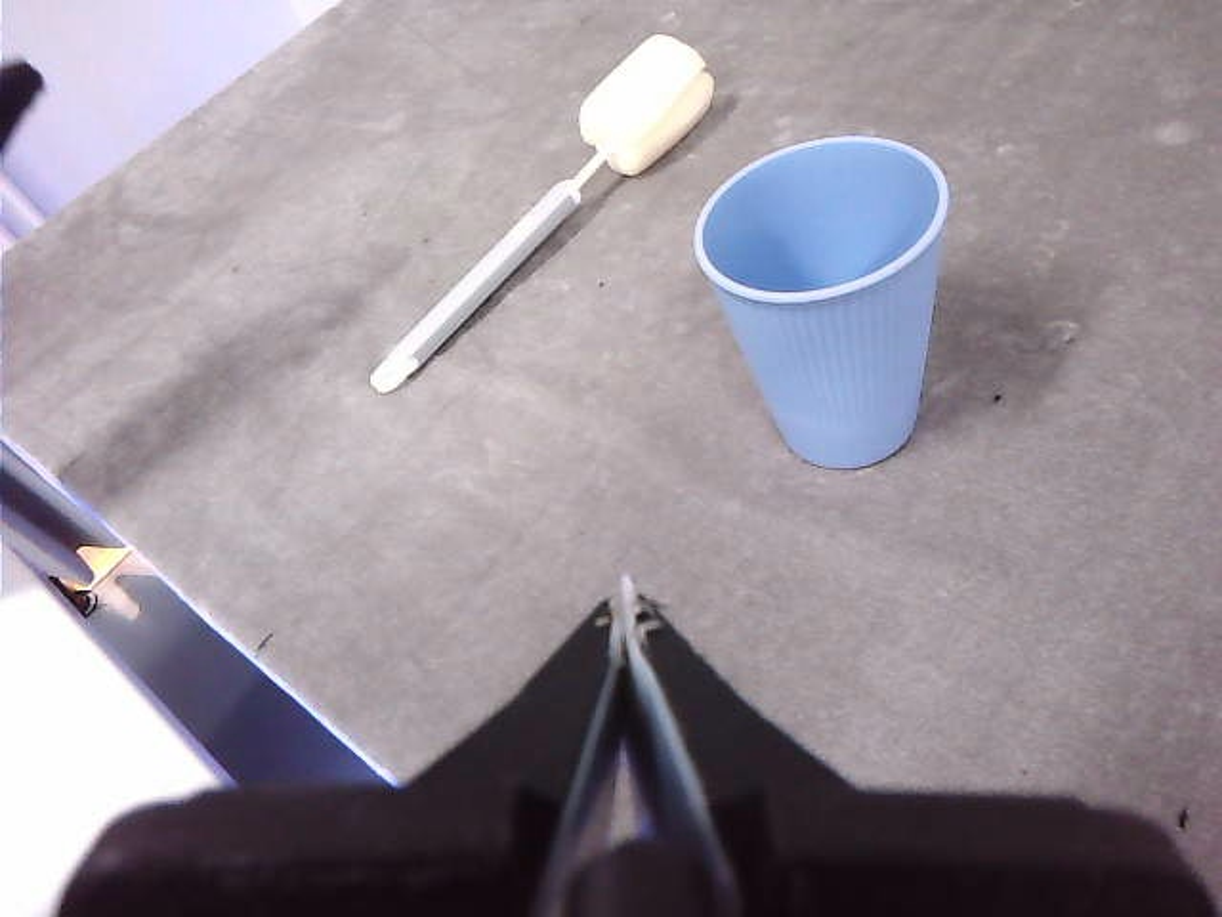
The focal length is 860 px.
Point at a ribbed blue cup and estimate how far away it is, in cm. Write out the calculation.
Position in the image: (821, 239)
Endpoints: (789, 445), (833, 137)
Apparent size = √((833 − 789)² + (445 − 137)²) = 311 px
Actual size ≈ 11.7 cm
Depth = focal length × actual size ÷ apparent size = 860 × 11.7 ÷ 311 = 32.4 cm
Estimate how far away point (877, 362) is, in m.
0.293
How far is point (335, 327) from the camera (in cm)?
51.4
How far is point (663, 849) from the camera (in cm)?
7.6
